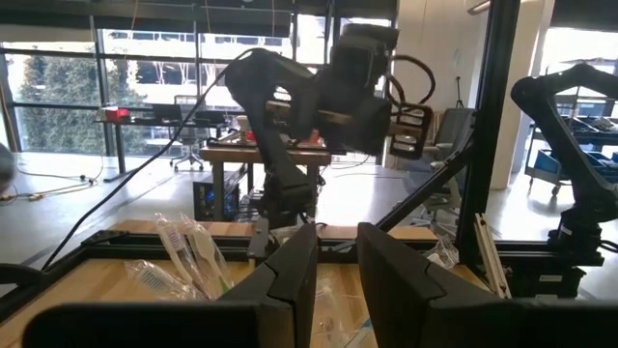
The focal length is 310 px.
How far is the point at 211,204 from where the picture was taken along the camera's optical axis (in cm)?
233.1

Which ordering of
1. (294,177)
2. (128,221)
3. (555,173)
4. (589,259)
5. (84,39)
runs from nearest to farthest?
(294,177) → (589,259) → (128,221) → (555,173) → (84,39)

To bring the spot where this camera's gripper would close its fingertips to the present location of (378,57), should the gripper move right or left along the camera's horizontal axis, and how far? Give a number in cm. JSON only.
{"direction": "right", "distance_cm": 6.0}

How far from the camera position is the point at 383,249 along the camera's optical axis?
3.22 inches

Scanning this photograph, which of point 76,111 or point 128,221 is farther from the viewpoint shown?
point 76,111

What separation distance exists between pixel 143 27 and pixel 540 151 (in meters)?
5.156

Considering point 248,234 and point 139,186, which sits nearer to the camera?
point 248,234

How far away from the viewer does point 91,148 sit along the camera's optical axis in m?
4.280

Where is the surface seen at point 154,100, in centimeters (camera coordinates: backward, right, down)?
(-410.0, -205.9, -101.2)

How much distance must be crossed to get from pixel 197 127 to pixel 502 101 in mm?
3461

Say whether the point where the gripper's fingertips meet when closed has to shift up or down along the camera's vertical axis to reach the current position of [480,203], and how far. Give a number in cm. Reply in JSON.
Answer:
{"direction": "down", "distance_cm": 3.1}

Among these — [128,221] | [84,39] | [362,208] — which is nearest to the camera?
[128,221]

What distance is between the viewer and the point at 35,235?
2.490 meters

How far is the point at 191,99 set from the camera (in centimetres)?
380.9

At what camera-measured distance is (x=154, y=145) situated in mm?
4139

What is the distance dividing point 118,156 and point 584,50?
5.878 metres

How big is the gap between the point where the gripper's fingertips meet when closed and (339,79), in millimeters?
268

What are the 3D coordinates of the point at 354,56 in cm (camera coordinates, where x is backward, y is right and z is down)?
(-33.1, 4.6, -12.7)

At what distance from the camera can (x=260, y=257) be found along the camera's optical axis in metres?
0.568

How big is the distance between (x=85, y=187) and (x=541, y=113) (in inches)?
170.69

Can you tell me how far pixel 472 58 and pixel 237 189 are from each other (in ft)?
10.767

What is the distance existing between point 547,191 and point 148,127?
17.171 feet

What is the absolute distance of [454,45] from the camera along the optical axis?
3.822 meters

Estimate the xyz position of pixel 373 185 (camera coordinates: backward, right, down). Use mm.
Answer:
(-3925, 779, 103)

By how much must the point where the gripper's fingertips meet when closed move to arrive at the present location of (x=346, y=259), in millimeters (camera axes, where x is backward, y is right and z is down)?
(-487, 57, 138)

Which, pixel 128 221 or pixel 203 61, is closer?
pixel 128 221

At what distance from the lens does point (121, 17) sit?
3945 mm
